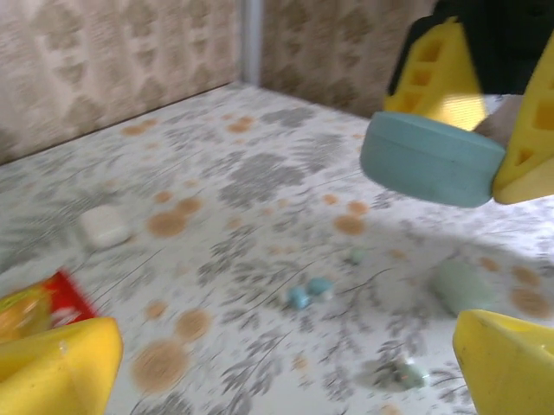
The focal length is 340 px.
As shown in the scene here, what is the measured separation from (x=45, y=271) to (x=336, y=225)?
0.32m

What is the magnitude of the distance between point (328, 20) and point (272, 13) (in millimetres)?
143

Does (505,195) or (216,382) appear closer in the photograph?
(505,195)

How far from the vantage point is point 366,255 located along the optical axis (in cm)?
38.0

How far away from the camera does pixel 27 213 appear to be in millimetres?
391

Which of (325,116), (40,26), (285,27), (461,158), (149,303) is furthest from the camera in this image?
(285,27)

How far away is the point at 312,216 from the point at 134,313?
0.23m

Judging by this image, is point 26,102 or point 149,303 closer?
point 149,303

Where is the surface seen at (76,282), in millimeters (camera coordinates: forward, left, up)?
(320, 195, -71)

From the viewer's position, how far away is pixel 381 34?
66.1 cm

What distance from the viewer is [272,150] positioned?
0.56m

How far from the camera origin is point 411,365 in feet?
0.88

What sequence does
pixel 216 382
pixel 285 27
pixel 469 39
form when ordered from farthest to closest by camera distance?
1. pixel 285 27
2. pixel 216 382
3. pixel 469 39

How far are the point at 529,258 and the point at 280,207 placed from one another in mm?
305

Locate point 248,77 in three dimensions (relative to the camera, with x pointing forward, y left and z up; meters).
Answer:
(0.848, 0.078, 0.330)

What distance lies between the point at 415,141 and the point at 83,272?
33.5cm

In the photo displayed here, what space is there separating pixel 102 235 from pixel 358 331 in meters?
0.27

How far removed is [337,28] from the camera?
70.2 cm

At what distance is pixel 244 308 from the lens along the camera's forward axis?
312 millimetres

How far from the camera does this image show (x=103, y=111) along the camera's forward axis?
1.913 feet

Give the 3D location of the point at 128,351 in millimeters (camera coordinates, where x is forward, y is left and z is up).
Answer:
(270, 122, -116)

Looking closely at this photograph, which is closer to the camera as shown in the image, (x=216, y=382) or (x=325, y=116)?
(x=216, y=382)

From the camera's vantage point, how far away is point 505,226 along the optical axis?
1.455 feet
